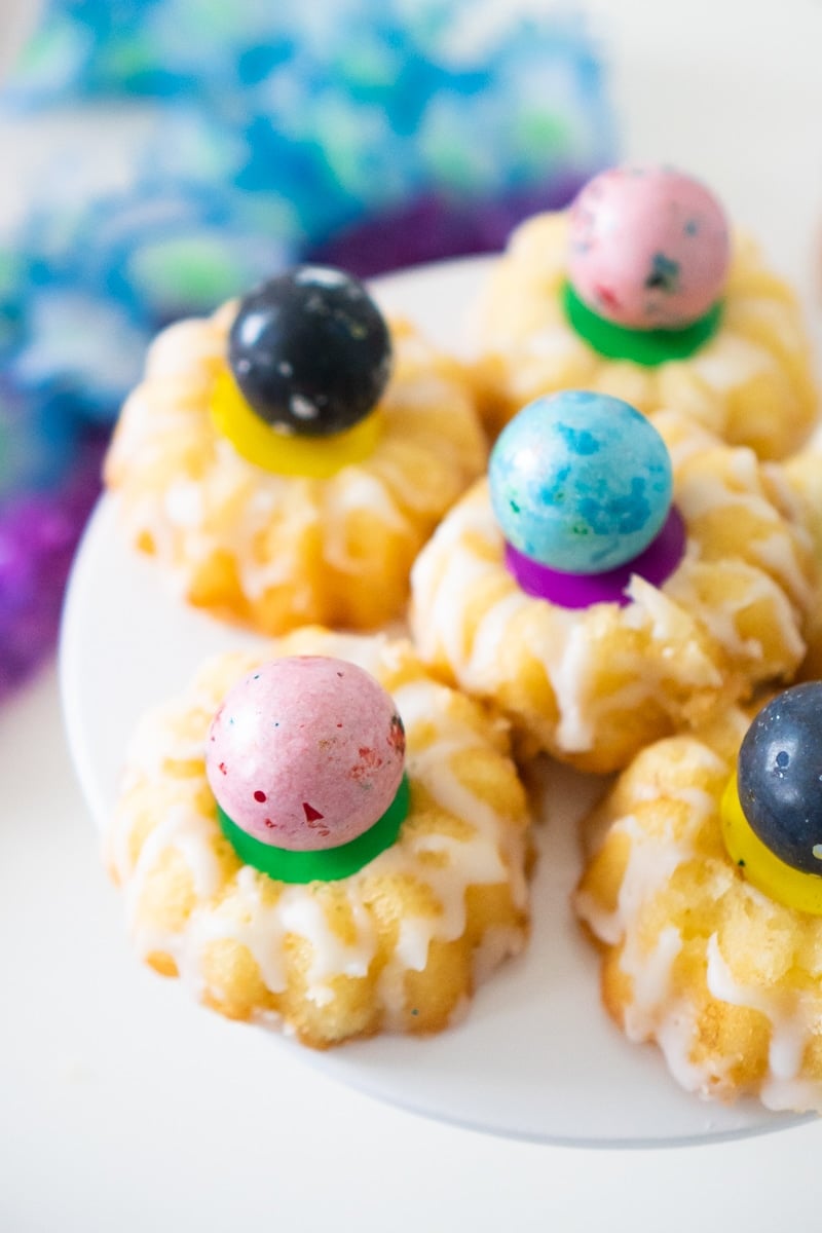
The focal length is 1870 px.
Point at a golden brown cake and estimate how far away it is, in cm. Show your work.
Pixel: (346, 921)
Opposite edges: (113, 869), (524, 865)
Apparent span = sqrt((524 - 113)^2 + (869 - 865)^2) = 411 px
Actual span: about 5.4 cm
Distance = focal length * actual span / apparent span = 1870 * 5.4 / 411 = 24.6 cm
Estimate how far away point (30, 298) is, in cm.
35.1
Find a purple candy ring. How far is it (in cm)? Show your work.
Pixel: (606, 581)
Opposite edges: (523, 590), (683, 553)
Apparent span = sqrt((683 - 523)^2 + (590 - 553)^2) = 164 px
Actual span: about 2.3 cm
Distance = focal length * actual span / apparent span = 1870 * 2.3 / 164 = 26.2 cm
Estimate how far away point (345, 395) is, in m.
0.267
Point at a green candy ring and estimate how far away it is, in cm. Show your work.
Pixel: (326, 856)
Opposite edges: (245, 861), (397, 833)
Apparent span = sqrt((397 - 245)^2 + (861 - 833)^2) = 155 px
Actual span: about 2.0 cm
Distance = focal length * actual span / apparent span = 1870 * 2.0 / 155 = 24.1 cm
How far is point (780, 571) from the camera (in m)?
0.260
